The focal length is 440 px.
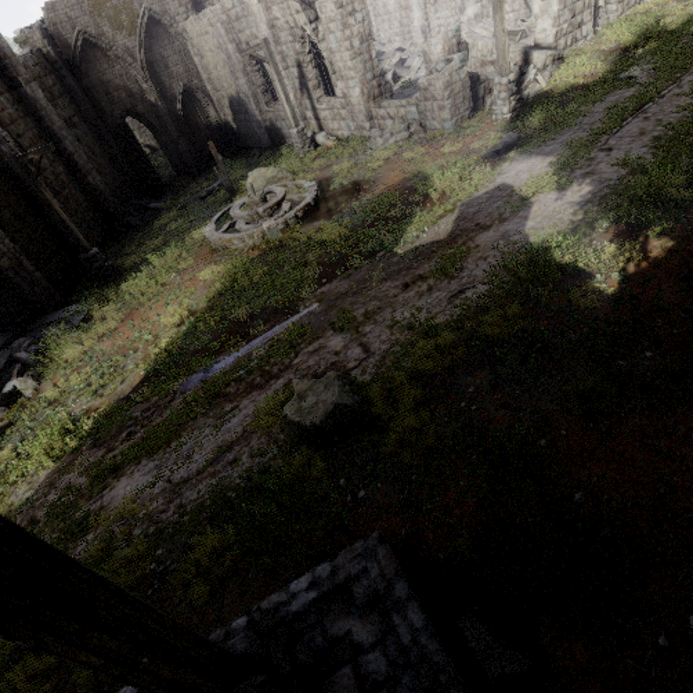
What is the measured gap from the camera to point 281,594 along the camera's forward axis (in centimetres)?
484

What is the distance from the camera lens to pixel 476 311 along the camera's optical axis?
8399 millimetres

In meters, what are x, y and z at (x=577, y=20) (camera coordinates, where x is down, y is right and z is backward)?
(-13.68, 9.73, -18.42)

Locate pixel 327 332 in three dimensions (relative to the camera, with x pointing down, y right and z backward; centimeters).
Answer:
(-29, -39, -954)

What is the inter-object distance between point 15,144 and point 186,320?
44.5 ft

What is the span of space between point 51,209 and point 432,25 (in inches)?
1099

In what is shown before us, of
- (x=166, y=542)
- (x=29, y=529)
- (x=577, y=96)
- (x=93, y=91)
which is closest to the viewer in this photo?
(x=166, y=542)

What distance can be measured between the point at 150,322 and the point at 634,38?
66.7 feet

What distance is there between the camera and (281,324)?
10377 millimetres

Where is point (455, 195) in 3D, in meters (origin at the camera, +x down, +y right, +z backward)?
(-4.15, 3.05, -12.18)

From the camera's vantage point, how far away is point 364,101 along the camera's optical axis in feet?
62.2

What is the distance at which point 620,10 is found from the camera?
19.9m

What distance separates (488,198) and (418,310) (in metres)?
4.52

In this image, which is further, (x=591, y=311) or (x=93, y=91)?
(x=93, y=91)

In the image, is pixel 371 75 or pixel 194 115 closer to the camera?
pixel 371 75

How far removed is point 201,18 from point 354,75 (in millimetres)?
13214

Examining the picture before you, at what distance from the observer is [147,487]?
7.84 meters

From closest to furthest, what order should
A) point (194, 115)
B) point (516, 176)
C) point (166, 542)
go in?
point (166, 542)
point (516, 176)
point (194, 115)

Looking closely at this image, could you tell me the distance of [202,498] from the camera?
7.35 m

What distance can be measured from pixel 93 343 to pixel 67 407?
257 centimetres

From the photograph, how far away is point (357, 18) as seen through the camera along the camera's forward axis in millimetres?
17573

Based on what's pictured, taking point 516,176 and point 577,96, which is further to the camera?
point 577,96

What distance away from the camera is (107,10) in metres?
25.0
